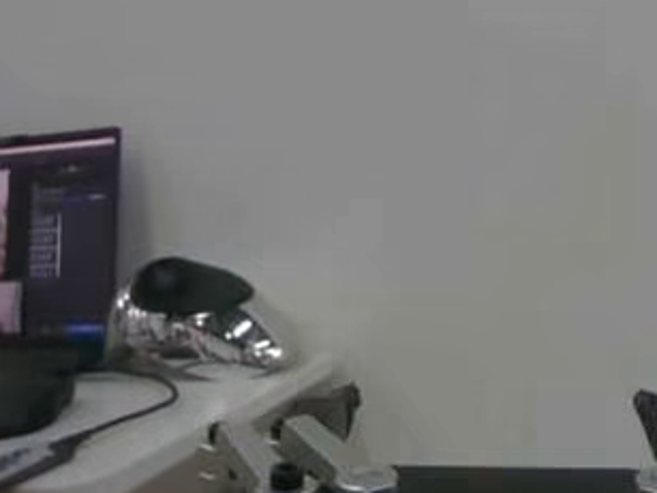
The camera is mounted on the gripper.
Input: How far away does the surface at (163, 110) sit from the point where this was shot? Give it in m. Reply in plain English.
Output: The camera is 0.826 metres from the surface at (163, 110).
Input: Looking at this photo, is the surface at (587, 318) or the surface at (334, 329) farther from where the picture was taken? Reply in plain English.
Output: The surface at (334, 329) is the farther one.
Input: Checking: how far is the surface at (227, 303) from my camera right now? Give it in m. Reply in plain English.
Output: I'd say 0.718 metres.
